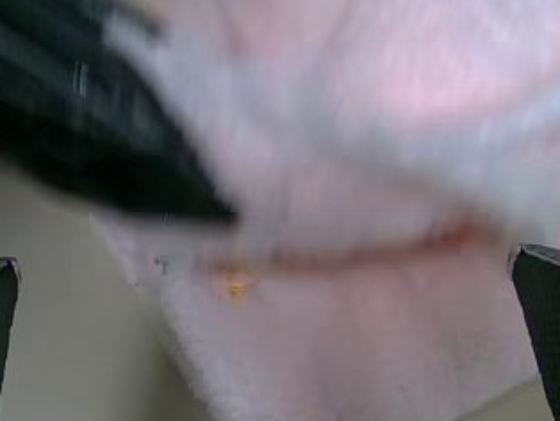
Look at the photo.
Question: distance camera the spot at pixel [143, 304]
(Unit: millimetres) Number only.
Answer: 147

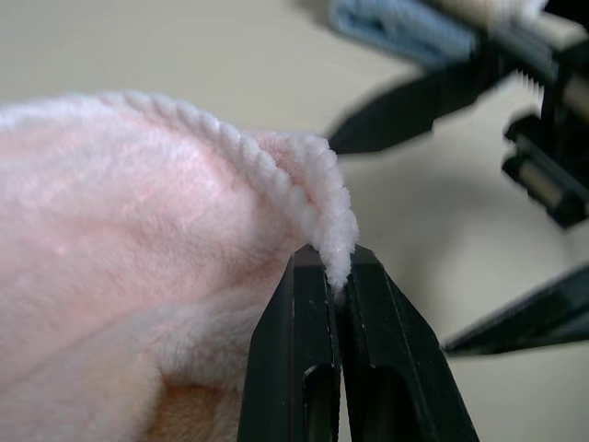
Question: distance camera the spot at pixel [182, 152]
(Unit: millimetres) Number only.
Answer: 115

